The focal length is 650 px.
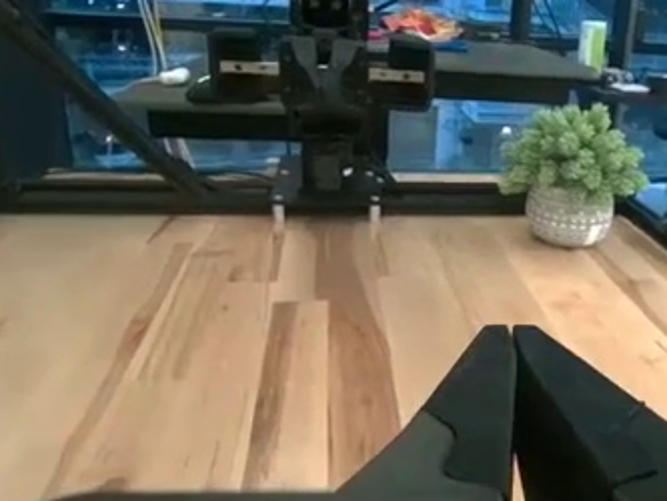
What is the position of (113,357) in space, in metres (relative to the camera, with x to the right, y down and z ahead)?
(-0.145, 0.072, 0.475)

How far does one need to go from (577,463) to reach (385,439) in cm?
32.5

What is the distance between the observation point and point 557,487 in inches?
2.83

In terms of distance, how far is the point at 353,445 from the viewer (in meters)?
0.375

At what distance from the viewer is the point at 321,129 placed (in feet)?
2.383

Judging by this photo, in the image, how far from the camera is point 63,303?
21.71 inches

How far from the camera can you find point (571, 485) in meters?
0.067

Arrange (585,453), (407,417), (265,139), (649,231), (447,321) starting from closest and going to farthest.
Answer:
(585,453) → (407,417) → (447,321) → (649,231) → (265,139)

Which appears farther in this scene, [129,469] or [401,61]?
[401,61]

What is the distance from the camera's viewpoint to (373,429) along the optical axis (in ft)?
1.273

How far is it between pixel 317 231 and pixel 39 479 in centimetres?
38.8

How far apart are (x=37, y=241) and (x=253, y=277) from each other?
0.734ft

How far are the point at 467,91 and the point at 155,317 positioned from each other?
75.8 cm

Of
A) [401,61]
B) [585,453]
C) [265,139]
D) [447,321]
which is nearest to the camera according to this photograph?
[585,453]

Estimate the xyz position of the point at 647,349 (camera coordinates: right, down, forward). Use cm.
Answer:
(23.6, 7.5, 45.6)

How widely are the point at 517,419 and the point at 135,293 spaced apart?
52.1cm

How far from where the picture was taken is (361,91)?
0.541 meters

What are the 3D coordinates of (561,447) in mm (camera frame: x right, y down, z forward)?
(26, 22, 70)

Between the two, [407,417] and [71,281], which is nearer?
[407,417]

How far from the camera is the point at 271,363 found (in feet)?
1.509

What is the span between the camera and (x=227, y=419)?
40.4cm

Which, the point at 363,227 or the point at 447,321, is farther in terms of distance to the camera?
the point at 363,227

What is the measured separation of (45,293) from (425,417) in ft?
1.800
